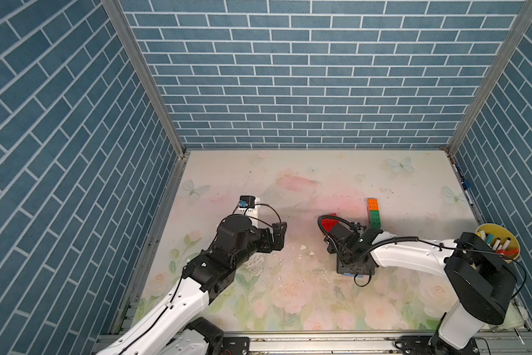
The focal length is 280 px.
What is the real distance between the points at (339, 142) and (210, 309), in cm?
80.2
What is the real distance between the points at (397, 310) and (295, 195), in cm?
50.9
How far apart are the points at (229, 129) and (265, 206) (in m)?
0.613
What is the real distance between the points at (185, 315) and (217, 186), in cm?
64.6
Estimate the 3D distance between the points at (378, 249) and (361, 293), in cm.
31.5
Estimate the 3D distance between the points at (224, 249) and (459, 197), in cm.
90.4
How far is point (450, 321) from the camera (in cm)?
59.2
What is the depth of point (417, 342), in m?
0.764
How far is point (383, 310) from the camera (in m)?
0.826
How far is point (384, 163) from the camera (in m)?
1.193
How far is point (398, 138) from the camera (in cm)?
123.7
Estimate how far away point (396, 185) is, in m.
1.127
